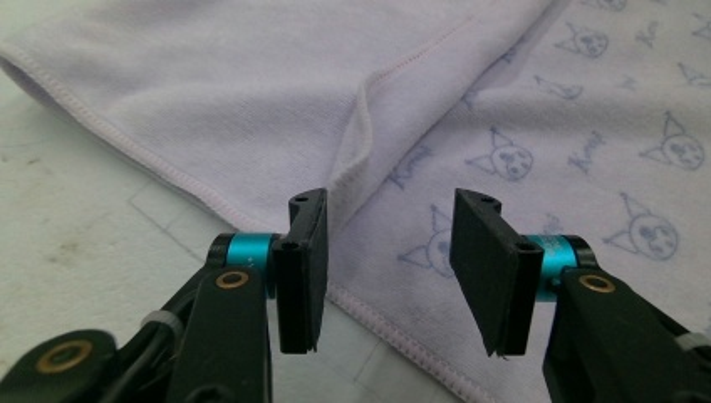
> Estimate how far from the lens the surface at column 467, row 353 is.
12.5 cm.
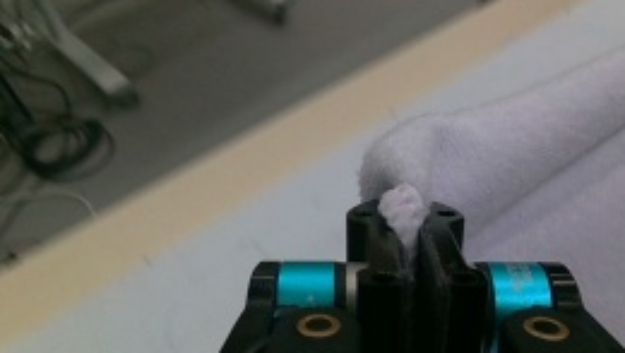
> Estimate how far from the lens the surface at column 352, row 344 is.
6.7 cm.
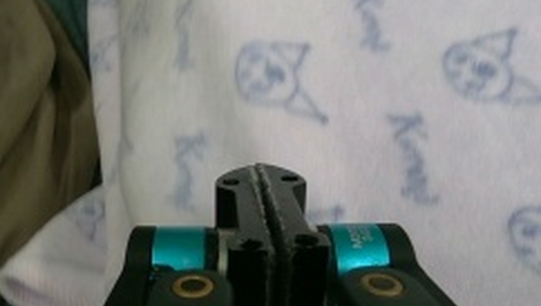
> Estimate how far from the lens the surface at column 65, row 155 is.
24.1 cm.
